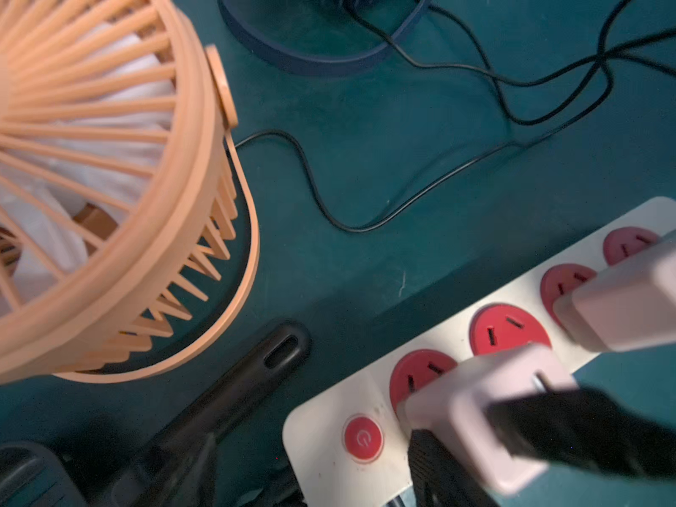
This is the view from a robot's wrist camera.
Prompt: If a robot told to pick up whichever of the orange desk fan or the button at x=362, y=432 is on the right grabbed the wrong one, which did it grab? Return JSON.
Response: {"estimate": "the orange desk fan"}

Prompt: Does the button at x=362, y=432 fall short of being as far from the camera as the orange desk fan? Return JSON.
Response: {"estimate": "no"}

Prompt: Turn the image a quarter turn anticlockwise: which of the button at x=362, y=432 or the orange desk fan is then nearer the left-hand edge? Return JSON.
Response: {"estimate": "the orange desk fan"}

Prompt: If motion from the button at x=362, y=432's position to the orange desk fan's position continued one more equal step, would it end up to the right or left of the orange desk fan? Return JSON.
Response: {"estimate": "left"}

Prompt: If the two objects were actually the same size, which would look smaller in the image, the button at x=362, y=432 or the orange desk fan? Return JSON.
Response: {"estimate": "the button"}

Prompt: To drag a selection box from the center of the orange desk fan to the center of the button at x=362, y=432 in top-origin pixel coordinates, would the y displacement be positive or negative? Return JSON.
Response: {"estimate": "positive"}

